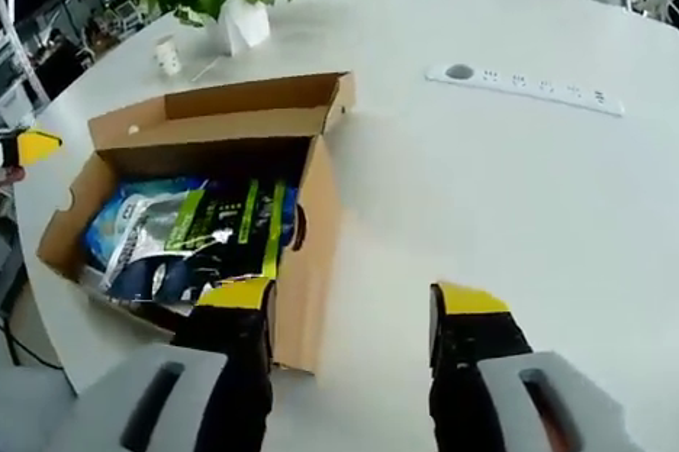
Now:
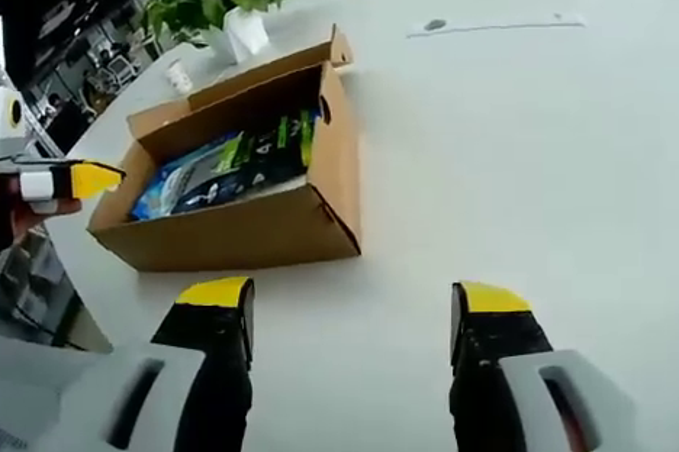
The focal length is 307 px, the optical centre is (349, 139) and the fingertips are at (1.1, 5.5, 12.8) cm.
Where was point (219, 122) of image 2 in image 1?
[186, 159]
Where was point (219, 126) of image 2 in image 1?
[186, 162]
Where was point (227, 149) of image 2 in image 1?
[186, 206]
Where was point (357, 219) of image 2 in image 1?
[317, 342]
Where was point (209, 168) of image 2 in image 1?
[163, 229]
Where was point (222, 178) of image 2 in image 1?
[171, 261]
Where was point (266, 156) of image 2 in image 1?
[222, 250]
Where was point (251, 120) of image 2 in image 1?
[219, 173]
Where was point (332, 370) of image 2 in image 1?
out of view
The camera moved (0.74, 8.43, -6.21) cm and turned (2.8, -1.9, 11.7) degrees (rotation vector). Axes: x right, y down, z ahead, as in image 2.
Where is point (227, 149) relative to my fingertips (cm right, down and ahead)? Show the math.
In image 1: (186, 206)
Lens distortion: too large to triangulate
Estimated depth: about 29.1 cm
Right of the camera: about -12.3 cm
Down from the camera: about 1.0 cm
Offset = (right, down, depth) - fingertips = (-12.3, 1.0, 29.1) - (1.1, 5.5, 12.8) = (-13.4, -4.5, 16.3) cm
If I closed now, would that point be between the fingertips? no
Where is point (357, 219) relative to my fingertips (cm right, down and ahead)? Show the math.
In image 1: (317, 342)
Lens distortion: too large to triangulate
Estimated depth: about 23.8 cm
Right of the camera = (x - centre x) * depth / focal length = (357 - 349) * 23.8 / 307 = 0.6 cm
Down from the camera = (y - centre y) * depth / focal length = (219 - 139) * 23.8 / 307 = 6.2 cm
Offset = (right, down, depth) - fingertips = (0.6, 6.2, 23.8) - (1.1, 5.5, 12.8) = (-0.5, 0.7, 11.0) cm
If I closed now, would that point be between the fingertips? no
